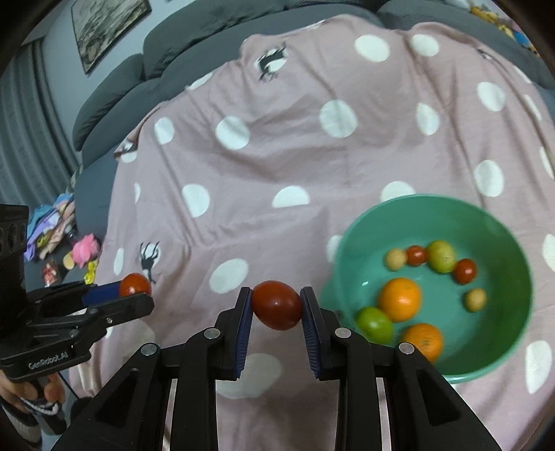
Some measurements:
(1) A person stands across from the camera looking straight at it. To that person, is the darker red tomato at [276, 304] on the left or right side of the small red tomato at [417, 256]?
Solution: Right
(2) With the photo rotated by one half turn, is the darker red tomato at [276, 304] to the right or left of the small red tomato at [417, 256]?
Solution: Right
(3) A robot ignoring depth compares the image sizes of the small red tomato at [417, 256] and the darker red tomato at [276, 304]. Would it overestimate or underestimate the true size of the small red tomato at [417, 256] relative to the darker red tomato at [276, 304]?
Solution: Underestimate
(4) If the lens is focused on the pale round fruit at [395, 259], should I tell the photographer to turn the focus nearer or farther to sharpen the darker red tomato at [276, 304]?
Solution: Nearer
